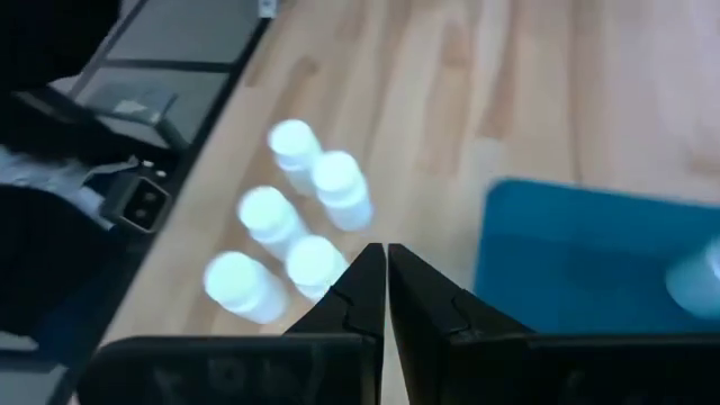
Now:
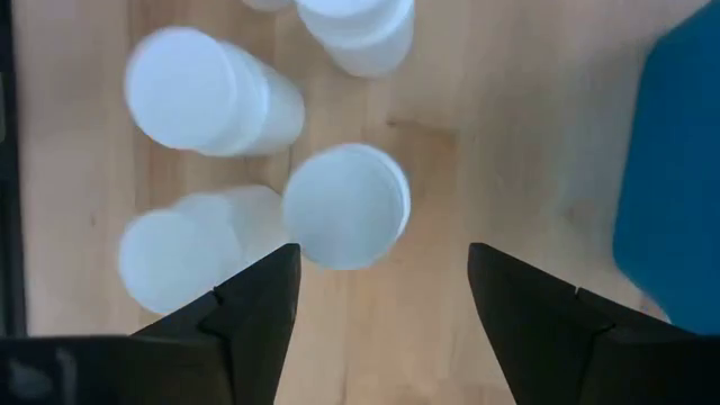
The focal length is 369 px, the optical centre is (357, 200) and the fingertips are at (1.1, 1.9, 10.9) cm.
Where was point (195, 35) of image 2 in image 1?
[272, 189]
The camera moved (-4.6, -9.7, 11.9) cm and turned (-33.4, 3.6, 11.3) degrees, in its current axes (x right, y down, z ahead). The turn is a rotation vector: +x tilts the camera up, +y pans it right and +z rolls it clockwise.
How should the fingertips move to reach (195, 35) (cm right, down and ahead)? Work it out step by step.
Match in image 1: (272, 189)
Lens distortion: small
Corrected for the turn = (272, 189) rotated by (33.4, -3.6, -11.3) degrees = (201, -34)
Parallax in y = -34 - 35 = -69 px
Pixels from centre = -34 - 200 = -234 px
Depth = (focal length * move down - pixels from centre * move ahead) / parallax = (369 * (-9.7) - (-234) * 11.9) / (-69) = (-3579.3 - (-2784.6)) / (-69) = -794.7 / (-69) = 11.5 cm
Right of the camera ~ -5.2 cm
Down from the camera ~ -5.3 cm
From the fingertips = (right, down, depth) - fingertips = (-5.2, -5.3, 11.5) - (1.1, 1.9, 10.9) = (-6.3, -7.2, 0.6) cm
Between the fingers? no
